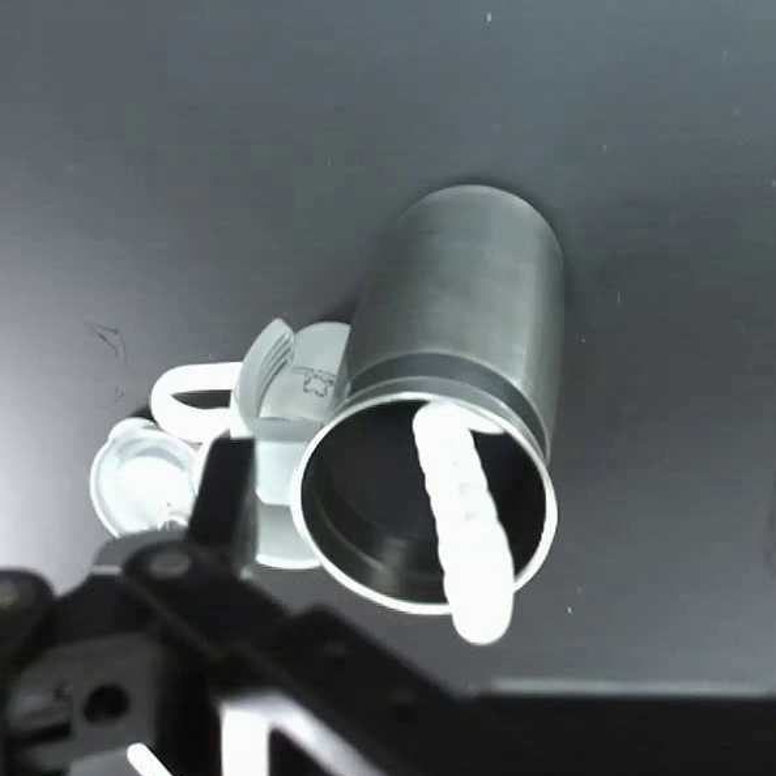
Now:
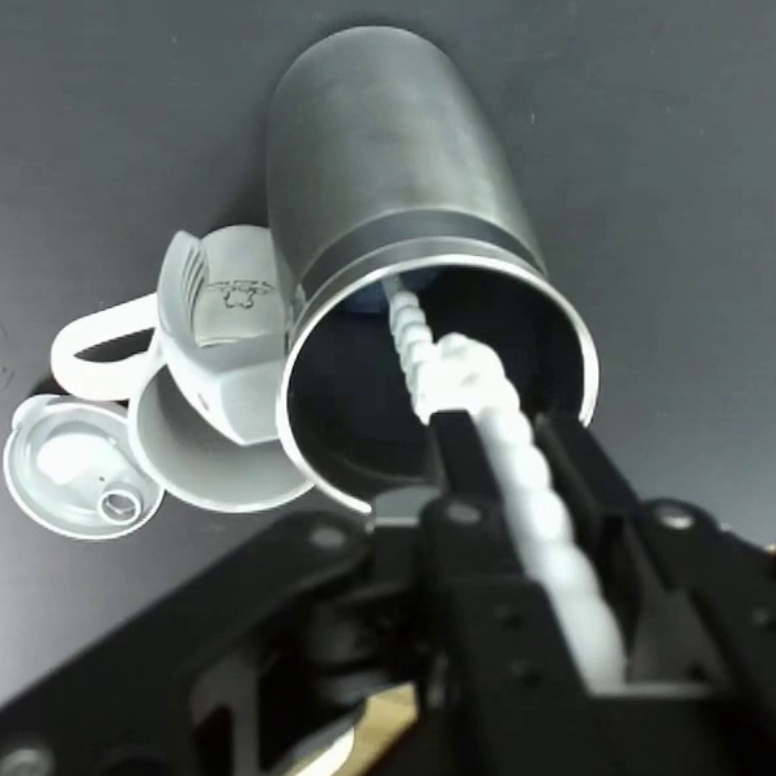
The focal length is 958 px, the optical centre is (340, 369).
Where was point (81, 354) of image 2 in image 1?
[177, 396]
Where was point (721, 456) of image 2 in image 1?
[732, 655]
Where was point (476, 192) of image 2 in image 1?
[512, 355]
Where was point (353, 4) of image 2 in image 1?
[484, 169]
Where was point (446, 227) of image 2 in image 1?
[472, 377]
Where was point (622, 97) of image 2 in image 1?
[703, 304]
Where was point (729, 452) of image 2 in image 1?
[740, 653]
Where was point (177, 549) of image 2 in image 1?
hidden
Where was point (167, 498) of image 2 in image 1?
hidden
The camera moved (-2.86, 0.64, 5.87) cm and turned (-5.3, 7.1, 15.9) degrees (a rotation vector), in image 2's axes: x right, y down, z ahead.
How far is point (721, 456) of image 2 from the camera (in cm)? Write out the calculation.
In image 1: (732, 655)
Lens distortion: small
With the camera's turn undone = (732, 655) rotated by (5.3, -7.1, -15.9) degrees = (642, 457)
Disparity in x = 642 - 721 = -79 px
Pixels from centre = 642 - 340 = 302 px
Depth = (focal length * move right - pixels from centre * move ahead) / disparity = (958 * (-2.86) - 302 * 5.87) / (-79) = (-2739.88 - 1772.74) / (-79) = -4512.62 / (-79) = 57.1 cm
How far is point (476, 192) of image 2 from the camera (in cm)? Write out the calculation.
In image 1: (512, 355)
Lens distortion: small
With the camera's turn undone = (512, 355) rotated by (5.3, -7.1, -15.9) degrees = (371, 238)
Disparity in x = 371 - 476 = -105 px
Pixels from centre = 371 - 340 = 31 px
Depth = (focal length * move right - pixels from centre * move ahead) / disparity = (958 * (-2.86) - 31 * 5.87) / (-105) = (-2739.88 - 181.97) / (-105) = -2921.85 / (-105) = 27.8 cm
